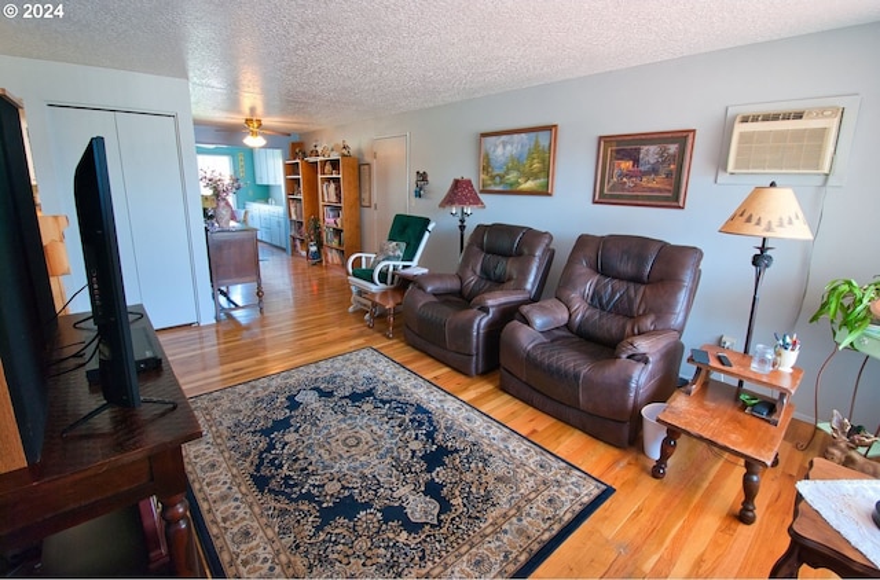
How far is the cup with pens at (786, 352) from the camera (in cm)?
201.0
